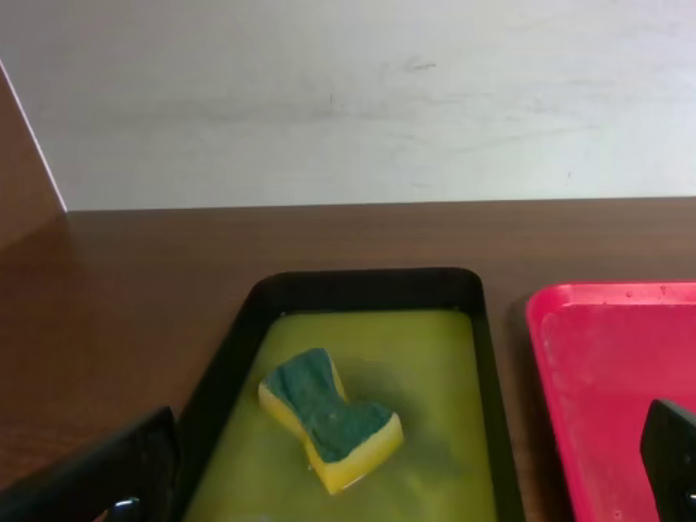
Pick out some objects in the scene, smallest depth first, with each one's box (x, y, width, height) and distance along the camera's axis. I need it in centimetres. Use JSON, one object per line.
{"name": "green and yellow sponge", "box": [258, 348, 145, 146], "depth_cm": 26.0}
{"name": "black tray", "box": [171, 268, 352, 254], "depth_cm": 28.8}

